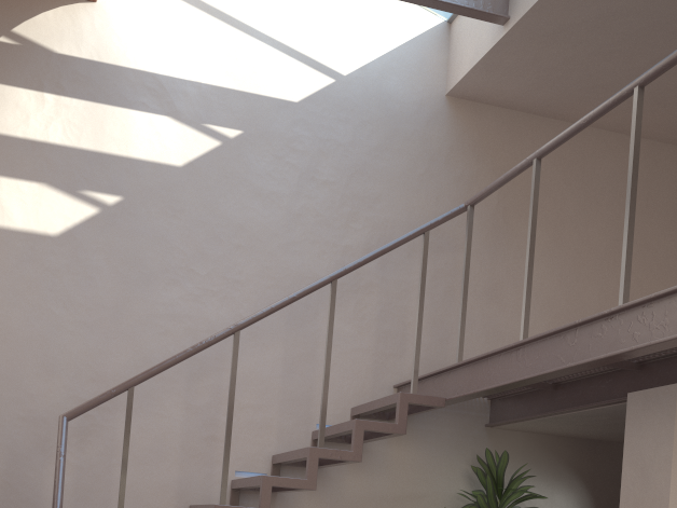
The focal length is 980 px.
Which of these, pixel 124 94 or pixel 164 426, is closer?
pixel 164 426

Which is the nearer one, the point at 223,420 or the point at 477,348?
the point at 223,420

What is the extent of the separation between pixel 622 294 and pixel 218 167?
3.18 meters

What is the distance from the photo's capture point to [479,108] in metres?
7.26

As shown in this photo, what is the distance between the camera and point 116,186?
20.9 ft

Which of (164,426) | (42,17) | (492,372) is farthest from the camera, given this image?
(42,17)

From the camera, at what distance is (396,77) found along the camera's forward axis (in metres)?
7.12

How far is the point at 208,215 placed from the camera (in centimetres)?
649

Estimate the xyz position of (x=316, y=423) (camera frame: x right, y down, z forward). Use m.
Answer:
(-0.14, 1.09, 6.36)

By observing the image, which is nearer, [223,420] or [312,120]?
[223,420]

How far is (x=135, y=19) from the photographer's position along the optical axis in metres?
6.66

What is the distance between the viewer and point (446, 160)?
709 cm

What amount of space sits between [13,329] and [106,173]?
3.73 ft

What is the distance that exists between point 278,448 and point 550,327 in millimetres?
2165

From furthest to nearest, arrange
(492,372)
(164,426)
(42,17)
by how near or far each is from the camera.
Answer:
(42,17)
(164,426)
(492,372)

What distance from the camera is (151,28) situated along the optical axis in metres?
6.67

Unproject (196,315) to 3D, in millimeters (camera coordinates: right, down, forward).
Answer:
(-901, 386, 6299)

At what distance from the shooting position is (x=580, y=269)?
23.7 feet

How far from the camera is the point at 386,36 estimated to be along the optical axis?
7165 mm

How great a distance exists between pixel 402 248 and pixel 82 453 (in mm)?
2535

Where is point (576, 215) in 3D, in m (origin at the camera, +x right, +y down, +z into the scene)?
(1.69, -0.25, 7.29)

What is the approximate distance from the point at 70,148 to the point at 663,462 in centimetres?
398

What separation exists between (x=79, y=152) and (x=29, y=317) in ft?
3.52
